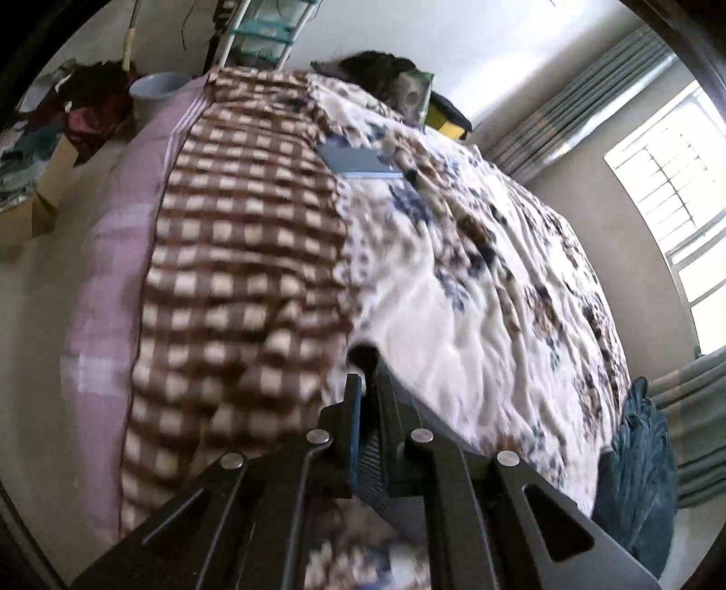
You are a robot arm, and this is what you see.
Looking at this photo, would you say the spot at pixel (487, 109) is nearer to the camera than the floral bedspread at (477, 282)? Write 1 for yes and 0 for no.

0

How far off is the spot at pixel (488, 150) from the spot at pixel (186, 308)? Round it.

Just about 2.03 meters.

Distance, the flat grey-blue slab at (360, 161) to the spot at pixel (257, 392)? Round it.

About 0.33 meters.

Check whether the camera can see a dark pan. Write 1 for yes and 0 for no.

0

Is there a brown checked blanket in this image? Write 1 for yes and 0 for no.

1

